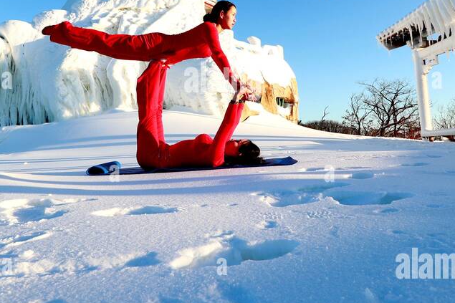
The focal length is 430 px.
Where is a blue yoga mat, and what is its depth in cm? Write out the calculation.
Position in the image: (139, 170)
Edges: (87, 170), (296, 162)
Apparent size = √((296 - 87)² + (170 - 162)²) = 209 px
True size ≈ 174.6 cm
Distance from the camera = focal length · true size / apparent size = 430 · 174.6 / 209 = 359.2 cm
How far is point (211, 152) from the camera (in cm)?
355.2
